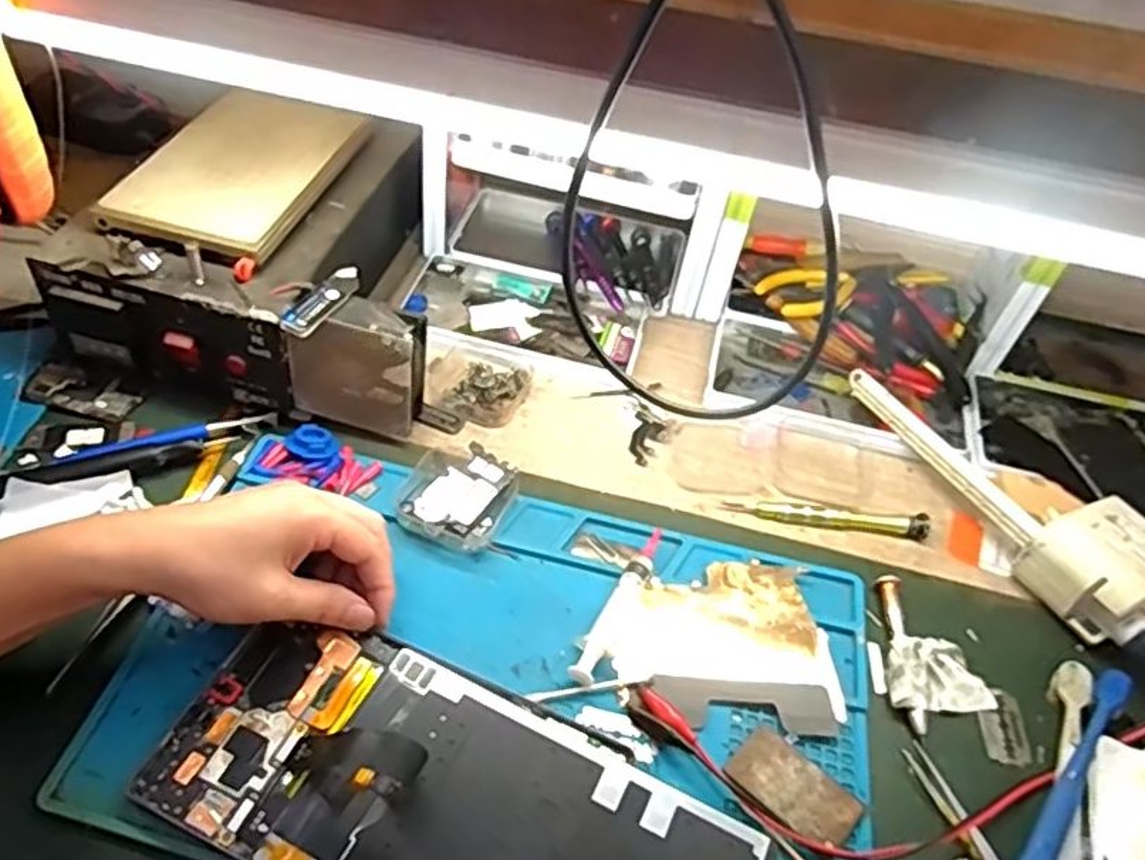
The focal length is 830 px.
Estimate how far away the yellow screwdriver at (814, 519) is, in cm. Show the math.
Opposite edges: (727, 508), (931, 526)
True size parallel to the image plane ≈ 12.9 cm
Size in pixels = sqrt((931 - 727)^2 + (526 - 508)^2) = 205 px
Distance from the camera = focal length * true size / size in pixels = 830 * 12.9 / 205 = 52.2 cm
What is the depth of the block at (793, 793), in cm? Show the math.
Opposite edges: (739, 745), (851, 836)
True size parallel to the image plane ≈ 7.1 cm
Size in pixels = sqrt((851 - 739)^2 + (836 - 745)^2) = 144 px
Distance from the camera = focal length * true size / size in pixels = 830 * 7.1 / 144 = 40.9 cm
